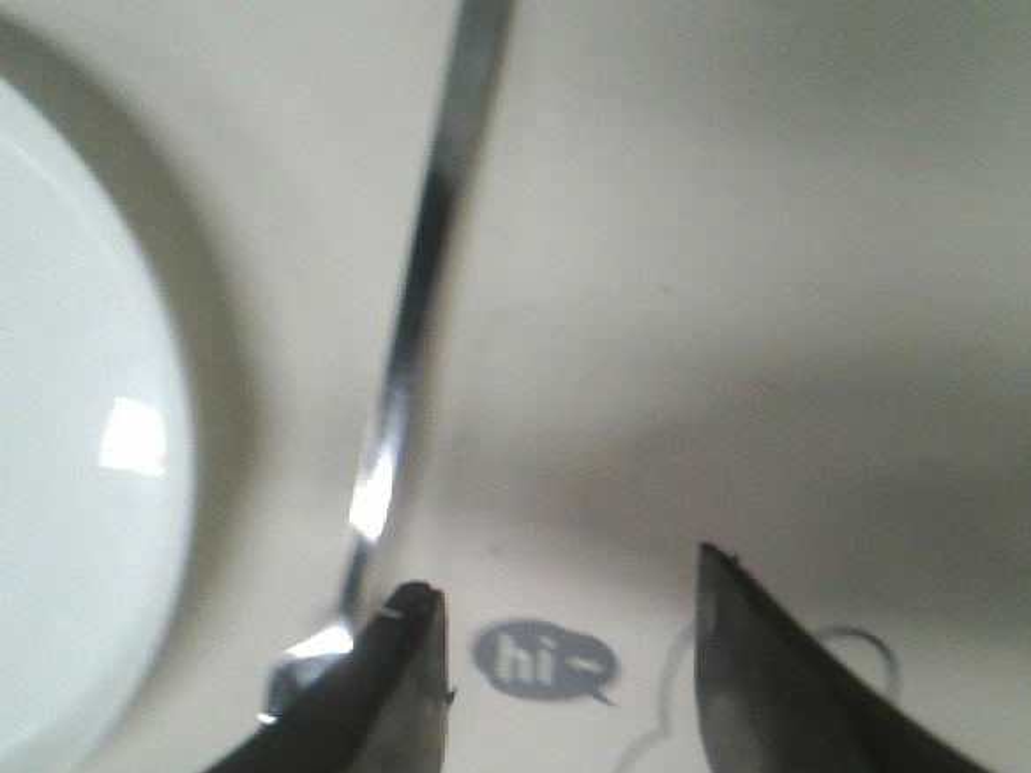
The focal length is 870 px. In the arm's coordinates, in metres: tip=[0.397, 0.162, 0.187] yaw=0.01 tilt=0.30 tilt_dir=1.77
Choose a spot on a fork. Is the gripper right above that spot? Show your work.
Fork: at (415, 318)
Where the gripper would land: (597, 535)
Gap right in the image ≈ -0.036 m
Gap up in the image ≈ 0.046 m
Image right, in the arm's axes = (cos(yaw), sin(yaw)) = (cos(0.01), sin(0.01)) = (1.000, 0.010)
Image up, in the arm's axes = (-sin(yaw), cos(yaw)) = (-0.010, 1.000)
Move = gap right · image right + gap up · image up = -0.036 · (1.000, 0.010) + 0.046 · (-0.010, 1.000) = (-0.036, 0.046) m
Goal = tip + move = (0.397, 0.162) + (-0.036, 0.046) = (0.361, 0.208) m
Length of the move = √((-0.036)² + 0.046²) = 0.058 m
Lined up (within 0.02 m)? 0.058 ≥ 0.02, so no
